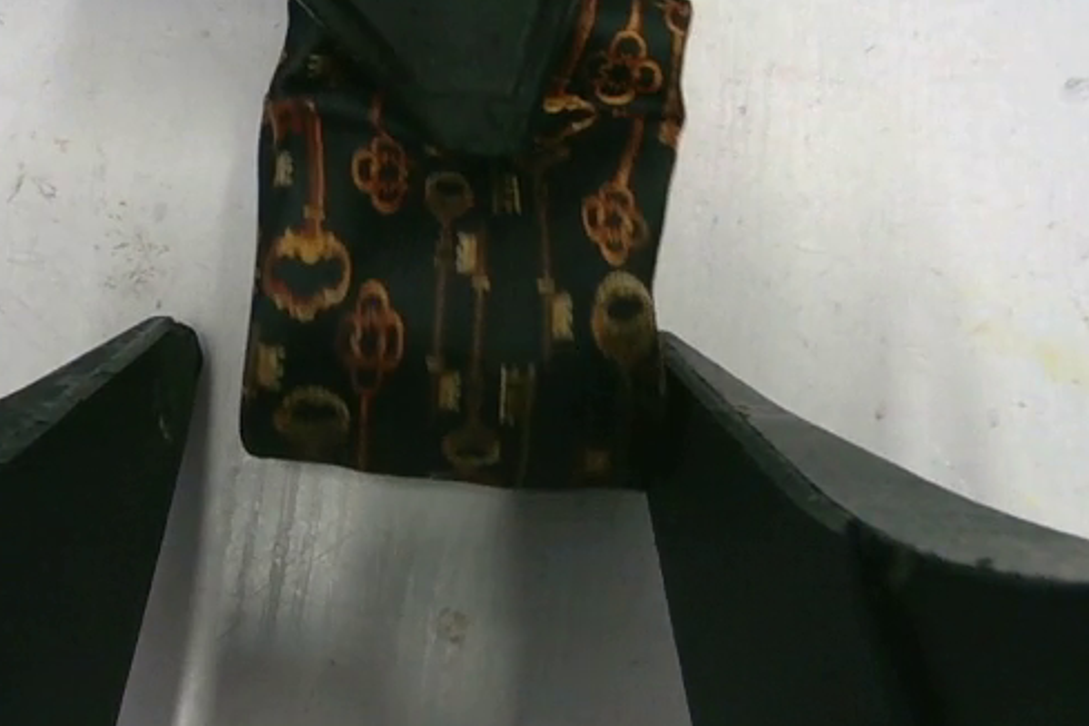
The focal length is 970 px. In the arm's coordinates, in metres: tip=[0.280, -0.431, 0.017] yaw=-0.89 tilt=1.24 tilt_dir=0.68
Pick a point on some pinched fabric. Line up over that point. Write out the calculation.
Pinched fabric: at (450, 357)
Spot straight below the gripper: (409, 346)
Error right in the picture: about 0.006 m
Error up in the picture: about -0.006 m
Picture right, in the arm's axes = (cos(yaw), sin(yaw)) = (cos(-0.89), sin(-0.89)) = (0.629, -0.777)
Picture up, in the arm's axes = (-sin(yaw), cos(yaw)) = (0.777, 0.629)
Move = error right * picture right + error up * picture up = 0.006 * (0.629, -0.777) + (-0.006) * (0.777, 0.629) = (-0.001, -0.008) m
New position = tip + move = (0.280, -0.431) + (-0.001, -0.008) = (0.279, -0.439) m
Distance to move = sqrt((-0.001)^2 + (-0.008)^2) = 0.008 m
Lined up before the move (within 0.02 m)? 0.008 < 0.02, so yes
